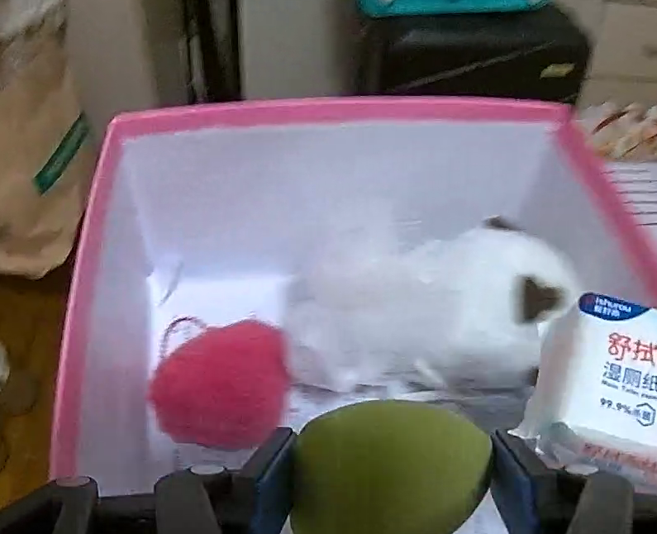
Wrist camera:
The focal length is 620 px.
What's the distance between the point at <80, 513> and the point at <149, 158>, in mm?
198 mm
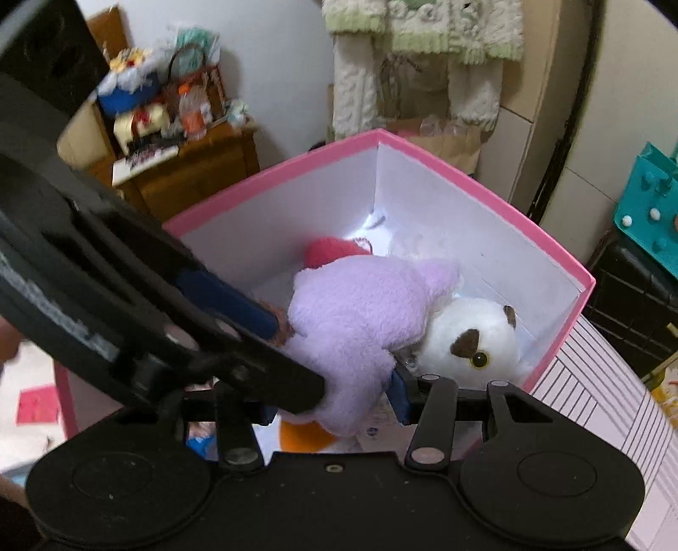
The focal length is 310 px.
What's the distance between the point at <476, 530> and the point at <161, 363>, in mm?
64 mm
